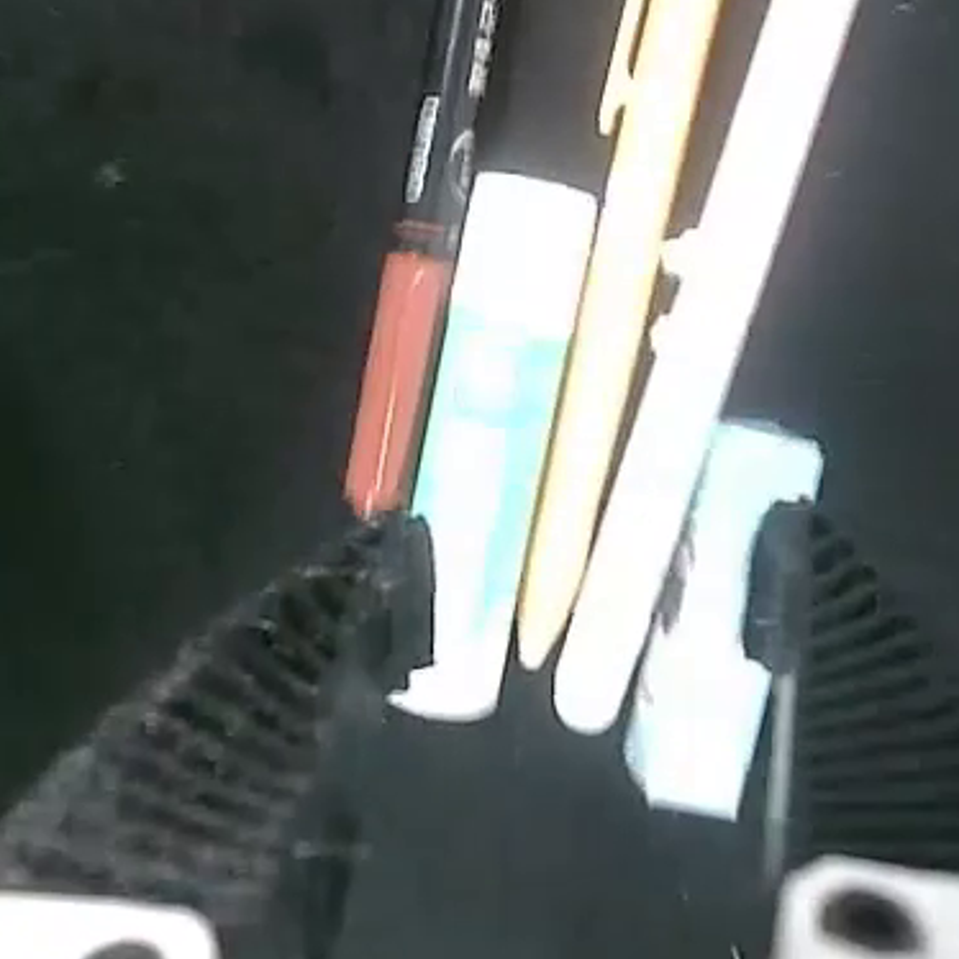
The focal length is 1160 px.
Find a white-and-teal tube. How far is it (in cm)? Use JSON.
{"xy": [491, 411], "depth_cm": 18.3}
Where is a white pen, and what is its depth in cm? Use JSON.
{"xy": [744, 226], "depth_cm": 18.9}
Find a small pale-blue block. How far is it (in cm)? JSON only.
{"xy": [716, 616], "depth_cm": 19.2}
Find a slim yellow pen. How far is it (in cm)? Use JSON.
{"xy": [642, 178], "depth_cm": 18.9}
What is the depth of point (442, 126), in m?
0.19
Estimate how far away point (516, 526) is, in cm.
18.9
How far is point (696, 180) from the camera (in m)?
0.20
